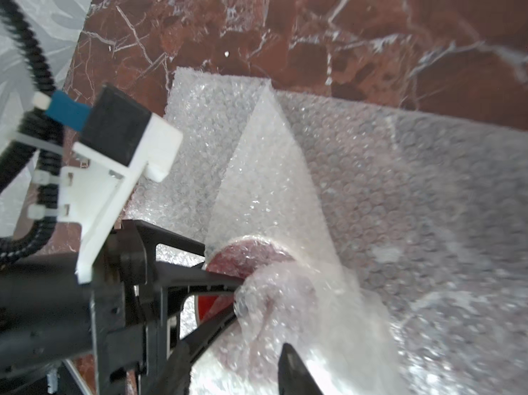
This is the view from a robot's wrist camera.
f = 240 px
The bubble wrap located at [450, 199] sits 184 millimetres from the gripper's fingertips.
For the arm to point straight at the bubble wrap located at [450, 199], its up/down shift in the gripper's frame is 21 millimetres up.
